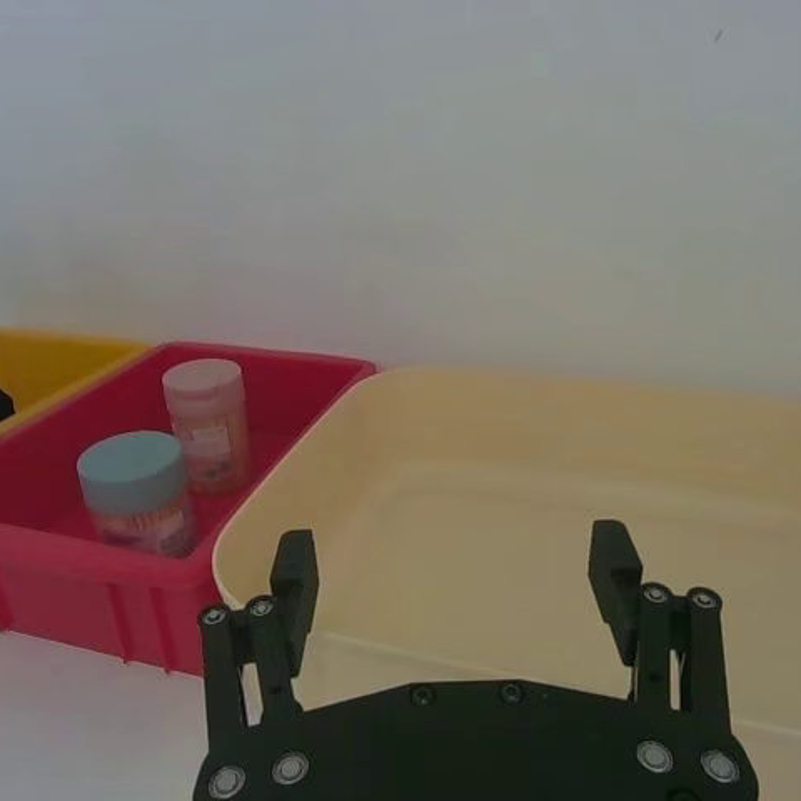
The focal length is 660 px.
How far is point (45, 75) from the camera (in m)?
0.453
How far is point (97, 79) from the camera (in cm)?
44.3
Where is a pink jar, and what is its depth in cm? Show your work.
Pixel: (202, 387)
Edges: (199, 359), (220, 491)
Apparent size = sqrt((220 - 199)^2 + (491 - 359)^2) = 134 px
Real size ≈ 8.8 cm
Depth = focal length * real size / apparent size = 660 * 8.8 / 134 = 43.3 cm
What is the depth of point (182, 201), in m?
0.468
